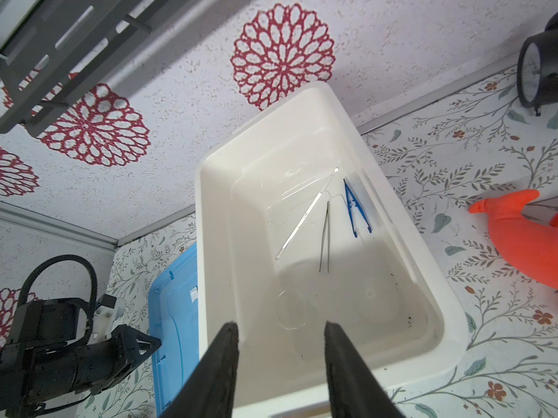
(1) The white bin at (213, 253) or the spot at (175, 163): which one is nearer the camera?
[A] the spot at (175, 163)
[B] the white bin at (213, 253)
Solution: [B]
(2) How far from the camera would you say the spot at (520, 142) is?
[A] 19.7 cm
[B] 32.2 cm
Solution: [B]
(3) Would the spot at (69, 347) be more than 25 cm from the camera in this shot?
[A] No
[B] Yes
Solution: [B]
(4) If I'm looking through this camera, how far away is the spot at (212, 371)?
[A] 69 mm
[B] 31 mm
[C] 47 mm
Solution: [A]
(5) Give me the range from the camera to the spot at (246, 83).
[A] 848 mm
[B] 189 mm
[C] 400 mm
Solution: [C]
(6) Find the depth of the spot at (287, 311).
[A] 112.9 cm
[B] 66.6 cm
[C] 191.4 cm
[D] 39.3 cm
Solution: [D]
